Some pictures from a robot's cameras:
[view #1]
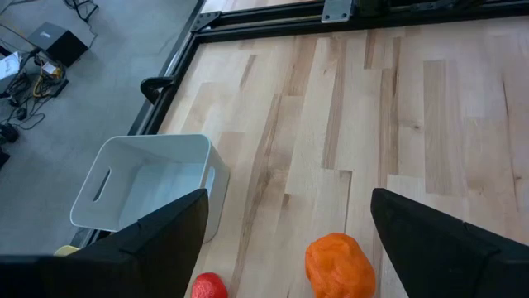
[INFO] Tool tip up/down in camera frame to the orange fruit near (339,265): down
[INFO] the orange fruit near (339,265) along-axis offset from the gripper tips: 10.7 cm
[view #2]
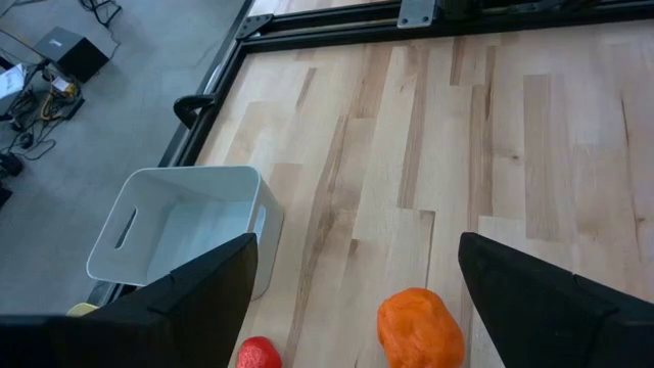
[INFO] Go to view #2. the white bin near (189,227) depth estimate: 44.8 cm
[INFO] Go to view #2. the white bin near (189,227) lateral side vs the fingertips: left
